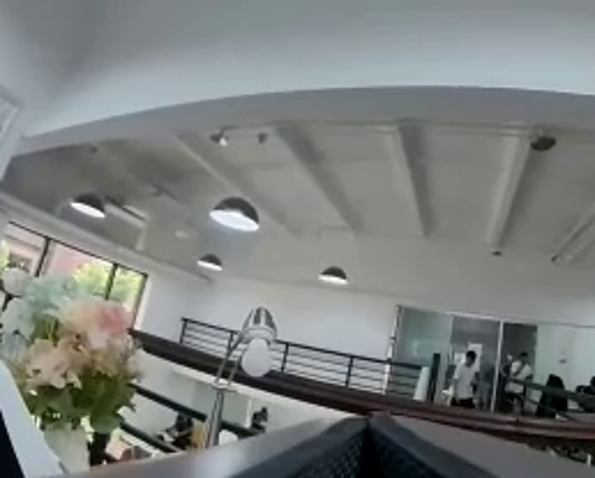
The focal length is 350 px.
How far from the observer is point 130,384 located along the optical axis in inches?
15.24

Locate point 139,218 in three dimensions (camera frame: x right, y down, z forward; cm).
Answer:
(-296.5, -38.6, 646.4)

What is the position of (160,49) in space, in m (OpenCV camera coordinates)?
(-0.954, -1.249, 2.176)

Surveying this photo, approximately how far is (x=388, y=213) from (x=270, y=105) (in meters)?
4.592

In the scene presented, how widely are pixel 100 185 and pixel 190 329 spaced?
361.7 centimetres

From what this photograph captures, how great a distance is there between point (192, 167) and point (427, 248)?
4476 millimetres

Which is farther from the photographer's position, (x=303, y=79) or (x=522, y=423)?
(x=303, y=79)

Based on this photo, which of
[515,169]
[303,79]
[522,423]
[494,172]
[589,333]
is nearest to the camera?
[522,423]

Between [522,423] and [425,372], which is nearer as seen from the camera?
[522,423]

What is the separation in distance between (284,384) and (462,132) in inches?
136.05

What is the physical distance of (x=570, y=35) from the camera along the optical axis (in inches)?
40.82

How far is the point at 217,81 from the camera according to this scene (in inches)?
68.84

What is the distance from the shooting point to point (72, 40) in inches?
109.99

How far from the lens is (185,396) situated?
827.4 centimetres

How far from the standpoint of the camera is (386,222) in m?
6.229

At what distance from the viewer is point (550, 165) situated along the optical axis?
3.272m

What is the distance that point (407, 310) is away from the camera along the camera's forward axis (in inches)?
259.01

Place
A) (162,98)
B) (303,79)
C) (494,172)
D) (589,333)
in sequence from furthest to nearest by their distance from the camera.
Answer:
(589,333), (494,172), (162,98), (303,79)

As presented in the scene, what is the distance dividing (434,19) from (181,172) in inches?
202.74

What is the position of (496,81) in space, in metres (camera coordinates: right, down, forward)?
(0.728, -0.605, 1.103)

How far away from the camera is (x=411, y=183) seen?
471.0cm

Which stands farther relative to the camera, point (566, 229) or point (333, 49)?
point (566, 229)

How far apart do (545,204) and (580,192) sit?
1.825 ft
